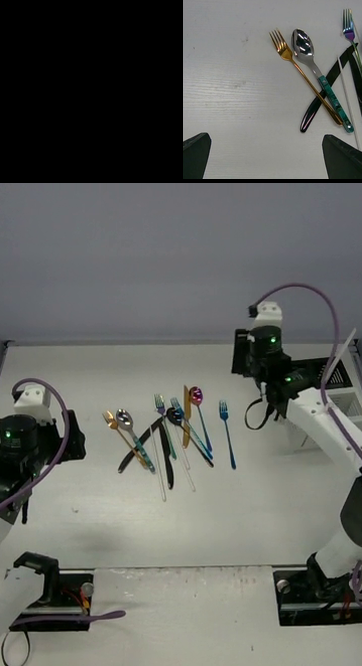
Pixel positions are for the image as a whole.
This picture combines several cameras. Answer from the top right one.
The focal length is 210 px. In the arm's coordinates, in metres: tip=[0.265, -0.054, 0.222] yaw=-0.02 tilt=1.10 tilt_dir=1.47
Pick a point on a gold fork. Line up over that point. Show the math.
Gold fork: pixel (289, 55)
Where the gripper would land: (249, 150)
Offset right in the image ≈ 0.067 m
Offset up in the image ≈ 0.173 m
Image right, in the arm's axes = (cos(yaw), sin(yaw)) = (cos(-0.02), sin(-0.02)) = (1.000, -0.020)
Image up, in the arm's axes = (-sin(yaw), cos(yaw)) = (0.020, 1.000)
Move = offset right × image right + offset up × image up = 0.067 × (1.000, -0.020) + 0.173 × (0.020, 1.000) = (0.070, 0.172) m
Goal = tip + move = (0.265, -0.054) + (0.070, 0.172) = (0.335, 0.118) m
Distance to move = √(0.070² + 0.172²) = 0.186 m
Lined up to begin with (within 0.02 m)? 0.186 ≥ 0.02, so no
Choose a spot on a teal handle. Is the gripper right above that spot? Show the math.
Teal handle: pixel (330, 94)
Where the gripper would land: (249, 150)
Offset right in the image ≈ 0.139 m
Offset up in the image ≈ 0.100 m
Image right, in the arm's axes = (cos(yaw), sin(yaw)) = (cos(-0.02), sin(-0.02)) = (1.000, -0.020)
Image up, in the arm's axes = (-sin(yaw), cos(yaw)) = (0.020, 1.000)
Move = offset right × image right + offset up × image up = 0.139 × (1.000, -0.020) + 0.100 × (0.020, 1.000) = (0.141, 0.097) m
Goal = tip + move = (0.265, -0.054) + (0.141, 0.097) = (0.406, 0.043) m
Distance to move = √(0.141² + 0.097²) = 0.171 m
Lined up (within 0.02 m)? 0.171 ≥ 0.02, so no
